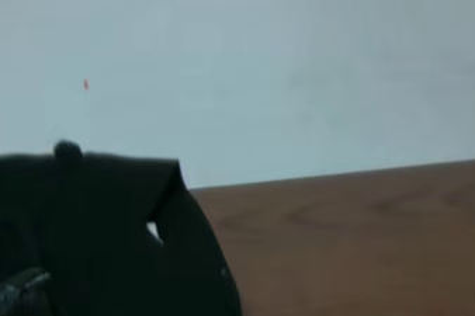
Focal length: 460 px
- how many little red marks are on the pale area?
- there's just one.
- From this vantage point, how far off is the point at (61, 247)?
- Around 23.9 centimetres.
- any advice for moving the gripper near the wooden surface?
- go slowly and avoid scraping it
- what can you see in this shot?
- a dark gripper-like shape, a brown wood-grain surface, and a pale surface with a tiny red mark.
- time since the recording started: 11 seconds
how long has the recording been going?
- 11 seconds
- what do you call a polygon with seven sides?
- a heptagon
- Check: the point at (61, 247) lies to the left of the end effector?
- yes
